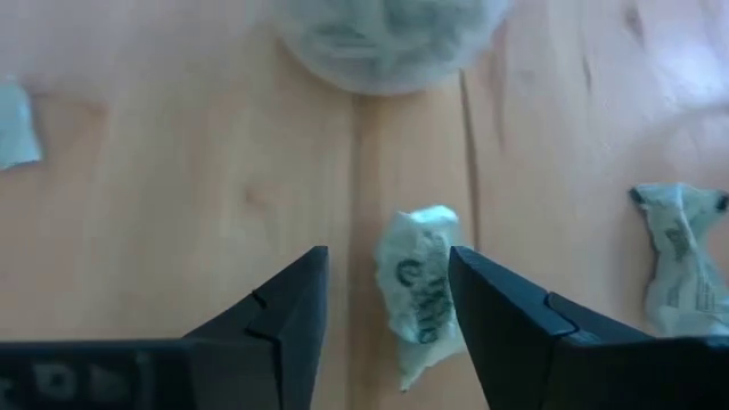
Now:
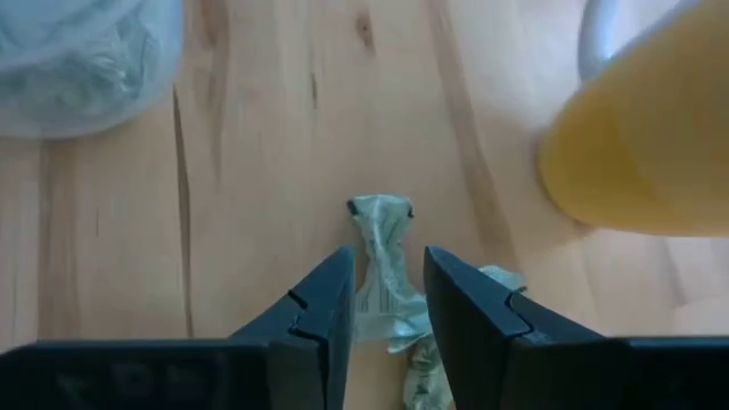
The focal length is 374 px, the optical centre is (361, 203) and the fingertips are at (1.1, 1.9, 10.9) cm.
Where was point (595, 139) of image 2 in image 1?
out of view
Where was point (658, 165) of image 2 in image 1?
out of view
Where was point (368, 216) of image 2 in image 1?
[667, 205]
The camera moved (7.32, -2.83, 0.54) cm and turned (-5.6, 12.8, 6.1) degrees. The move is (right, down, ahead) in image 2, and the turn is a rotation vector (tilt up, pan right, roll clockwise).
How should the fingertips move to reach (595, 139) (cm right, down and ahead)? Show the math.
In image 1: out of view, so can't triangulate
Estimated depth ~ 14.0 cm
Right of the camera = (x - centre x) * depth / focal length = (595 - 361) * 14.0 / 374 = 8.8 cm
Down from the camera = (y - centre y) * depth / focal length = (139 - 203) * 14.0 / 374 = -2.4 cm
Offset = (right, down, depth) - fingertips = (8.8, -2.4, 14.0) - (1.1, 1.9, 10.9) = (7.7, -4.3, 3.1) cm
Between the fingers? no
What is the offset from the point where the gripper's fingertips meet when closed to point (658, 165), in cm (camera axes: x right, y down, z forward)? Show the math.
In image 1: out of view, so can't triangulate
Estimated depth ~ 11.9 cm
Right of the camera ~ 9.6 cm
Down from the camera ~ -1.2 cm
Offset = (right, down, depth) - fingertips = (9.6, -1.2, 11.9) - (1.1, 1.9, 10.9) = (8.5, -3.1, 1.0) cm
Between the fingers? no
